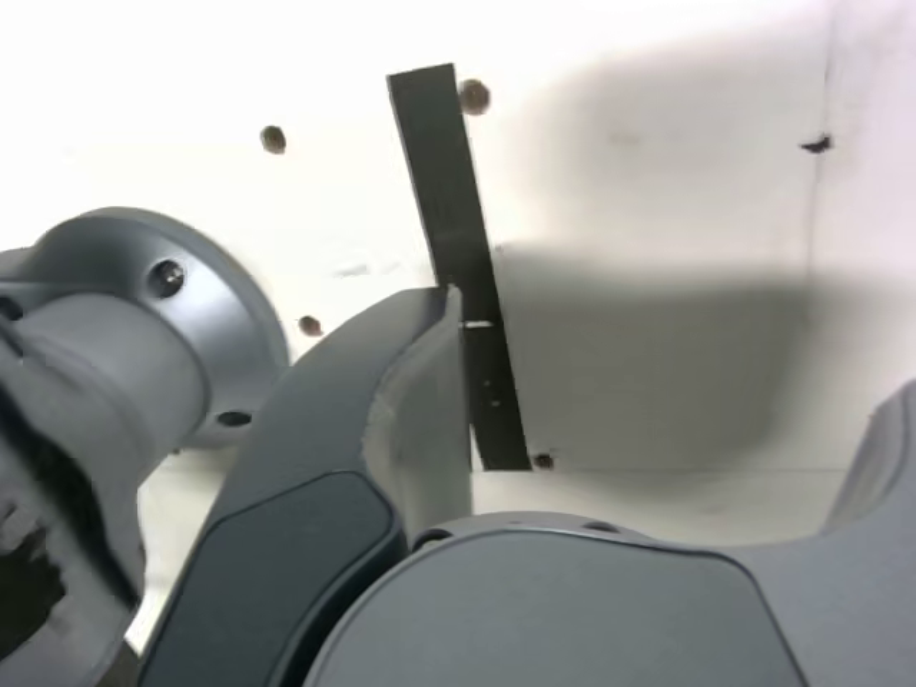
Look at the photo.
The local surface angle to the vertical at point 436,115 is 89°.
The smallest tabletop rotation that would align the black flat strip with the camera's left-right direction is 78°.
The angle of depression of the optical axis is 56°.
